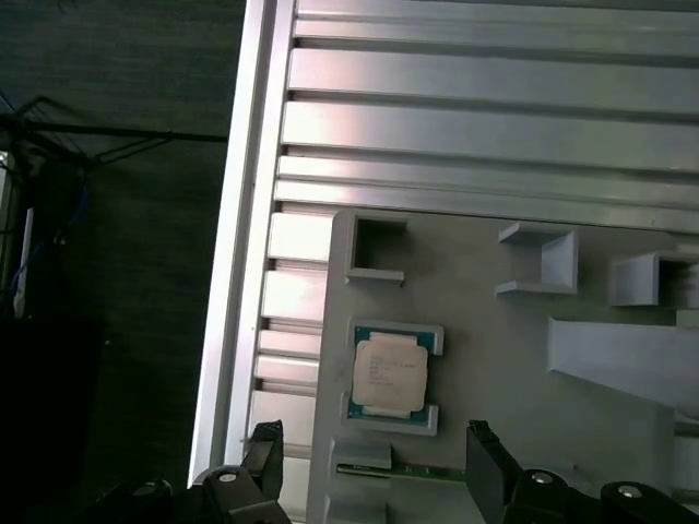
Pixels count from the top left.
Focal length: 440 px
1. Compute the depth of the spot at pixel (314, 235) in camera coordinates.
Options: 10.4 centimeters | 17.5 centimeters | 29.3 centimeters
29.3 centimeters
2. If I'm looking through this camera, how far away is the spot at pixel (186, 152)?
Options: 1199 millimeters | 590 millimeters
1199 millimeters
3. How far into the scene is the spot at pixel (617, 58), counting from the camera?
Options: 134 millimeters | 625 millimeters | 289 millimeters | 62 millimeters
289 millimeters
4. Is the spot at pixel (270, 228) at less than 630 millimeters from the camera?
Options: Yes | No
Yes
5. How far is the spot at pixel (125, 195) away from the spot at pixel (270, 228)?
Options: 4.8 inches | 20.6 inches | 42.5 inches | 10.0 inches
42.5 inches
